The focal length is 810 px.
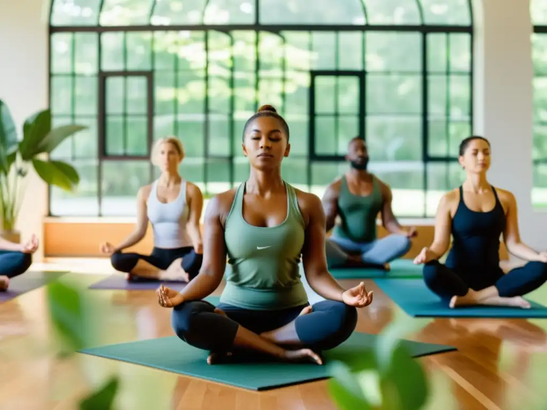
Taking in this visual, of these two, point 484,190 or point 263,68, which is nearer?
point 484,190

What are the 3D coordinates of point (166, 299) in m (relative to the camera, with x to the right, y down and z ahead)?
(-0.36, 0.31, 2.69)

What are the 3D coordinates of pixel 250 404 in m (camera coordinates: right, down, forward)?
(-0.07, 0.60, 2.44)

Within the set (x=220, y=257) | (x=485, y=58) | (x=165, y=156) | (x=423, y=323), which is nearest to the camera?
(x=220, y=257)

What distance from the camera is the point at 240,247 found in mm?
2906

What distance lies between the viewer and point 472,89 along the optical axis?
8.01 metres

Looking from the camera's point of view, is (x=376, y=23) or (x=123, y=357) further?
(x=376, y=23)

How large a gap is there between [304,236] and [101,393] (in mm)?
2633

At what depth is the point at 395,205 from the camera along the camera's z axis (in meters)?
8.06

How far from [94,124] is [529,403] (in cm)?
774

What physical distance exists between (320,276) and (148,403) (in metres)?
0.81

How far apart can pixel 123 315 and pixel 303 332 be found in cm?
145

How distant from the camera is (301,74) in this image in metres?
7.95

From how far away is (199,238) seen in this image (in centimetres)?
525

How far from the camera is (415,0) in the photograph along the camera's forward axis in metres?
7.94

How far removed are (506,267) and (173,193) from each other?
2854 millimetres

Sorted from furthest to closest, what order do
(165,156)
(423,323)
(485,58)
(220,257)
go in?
1. (485,58)
2. (165,156)
3. (423,323)
4. (220,257)

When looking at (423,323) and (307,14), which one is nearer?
(423,323)

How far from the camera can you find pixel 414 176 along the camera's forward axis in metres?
8.04

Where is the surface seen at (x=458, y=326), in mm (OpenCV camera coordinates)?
(885, 582, 3871)

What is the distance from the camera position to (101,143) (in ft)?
26.3

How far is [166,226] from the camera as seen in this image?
541 centimetres

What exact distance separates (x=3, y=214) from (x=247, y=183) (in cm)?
434
